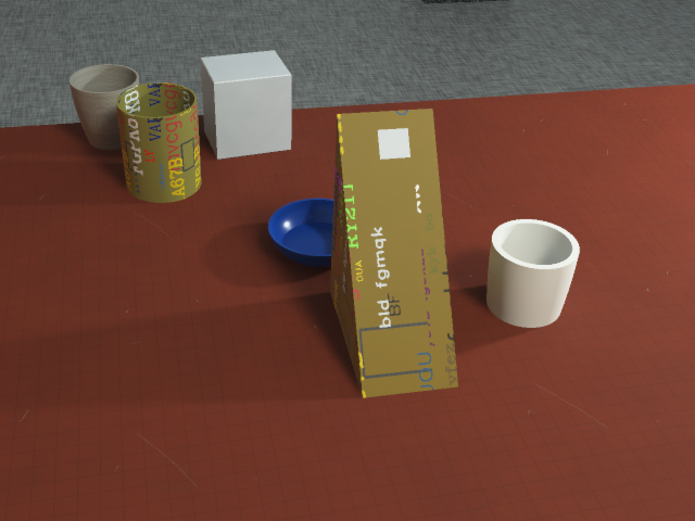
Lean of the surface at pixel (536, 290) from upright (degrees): 3
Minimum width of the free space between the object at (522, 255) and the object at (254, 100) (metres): 0.25
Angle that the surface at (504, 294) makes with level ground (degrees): 86
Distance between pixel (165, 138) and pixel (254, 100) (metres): 0.11
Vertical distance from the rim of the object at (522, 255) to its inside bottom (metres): 0.05
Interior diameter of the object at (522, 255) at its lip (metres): 0.05
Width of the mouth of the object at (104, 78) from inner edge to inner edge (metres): 0.06
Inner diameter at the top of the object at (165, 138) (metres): 0.06
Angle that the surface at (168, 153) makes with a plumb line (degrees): 0
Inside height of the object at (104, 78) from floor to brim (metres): 0.06
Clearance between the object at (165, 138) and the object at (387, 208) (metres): 0.17
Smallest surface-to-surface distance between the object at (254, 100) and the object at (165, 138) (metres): 0.03
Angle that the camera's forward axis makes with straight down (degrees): 54
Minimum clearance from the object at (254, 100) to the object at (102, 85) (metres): 0.06
